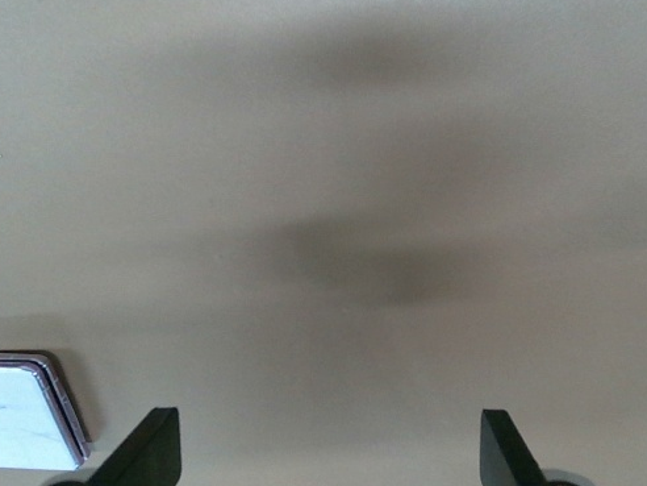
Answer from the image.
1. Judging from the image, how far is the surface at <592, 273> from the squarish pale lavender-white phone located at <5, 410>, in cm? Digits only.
35
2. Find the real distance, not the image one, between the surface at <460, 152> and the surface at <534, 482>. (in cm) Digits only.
16
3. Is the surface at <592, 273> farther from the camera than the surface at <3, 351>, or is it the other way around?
surface at <3, 351>
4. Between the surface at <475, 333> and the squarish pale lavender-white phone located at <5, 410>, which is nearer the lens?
surface at <475, 333>
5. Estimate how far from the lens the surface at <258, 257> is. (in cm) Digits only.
27
